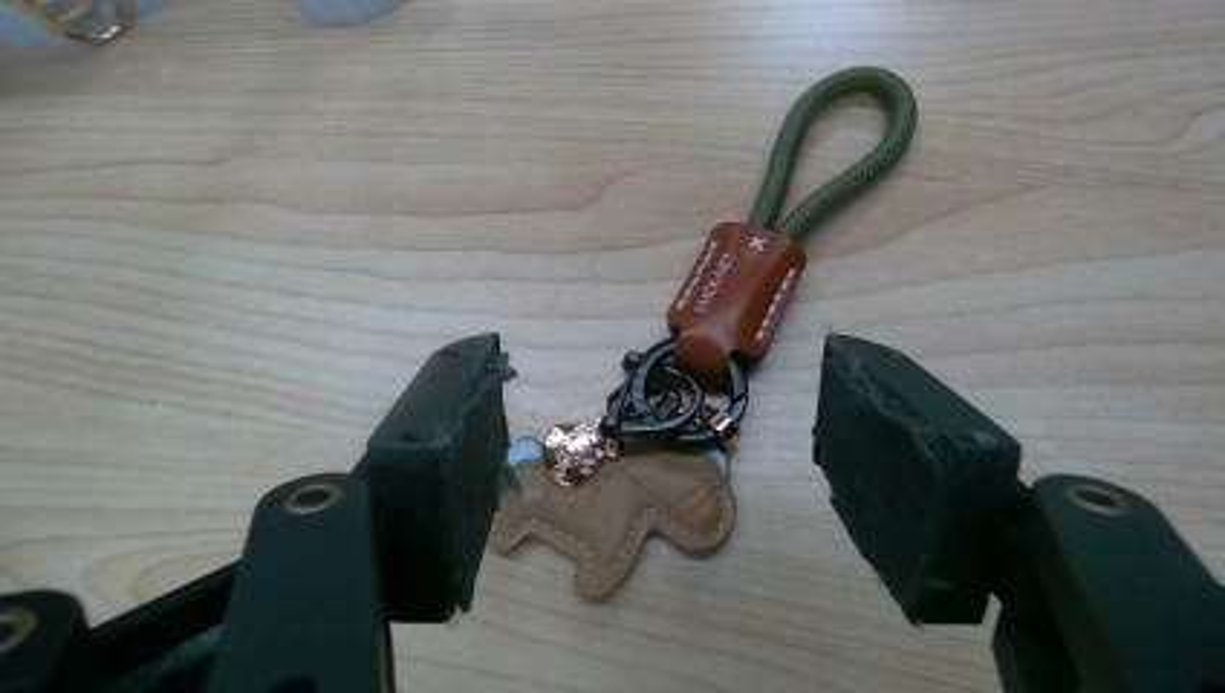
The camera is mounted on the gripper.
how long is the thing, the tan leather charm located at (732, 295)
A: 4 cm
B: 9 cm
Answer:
A
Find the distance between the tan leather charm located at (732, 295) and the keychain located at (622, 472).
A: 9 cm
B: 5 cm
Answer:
B
